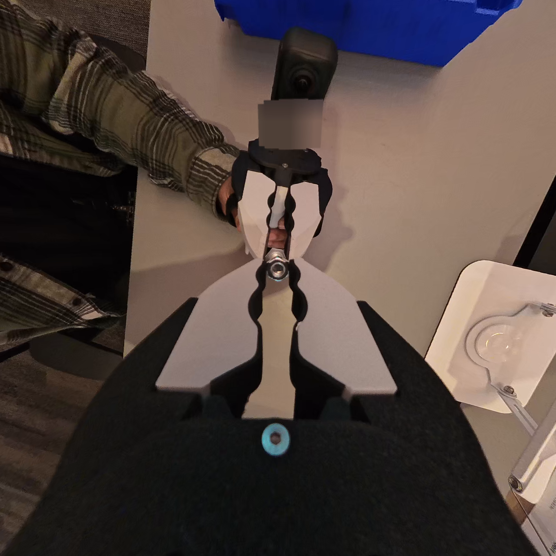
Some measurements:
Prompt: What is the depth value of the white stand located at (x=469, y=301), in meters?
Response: 0.347 meters.

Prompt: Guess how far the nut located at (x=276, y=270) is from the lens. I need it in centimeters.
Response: 14.4 centimeters.

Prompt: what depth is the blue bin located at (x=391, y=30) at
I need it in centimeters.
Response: 25.1 centimeters.

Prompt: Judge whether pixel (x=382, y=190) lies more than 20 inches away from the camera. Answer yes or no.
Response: No.

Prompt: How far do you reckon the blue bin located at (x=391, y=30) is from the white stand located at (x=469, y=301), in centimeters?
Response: 35.5 centimeters.

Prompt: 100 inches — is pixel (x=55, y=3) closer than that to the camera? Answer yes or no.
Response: Yes.

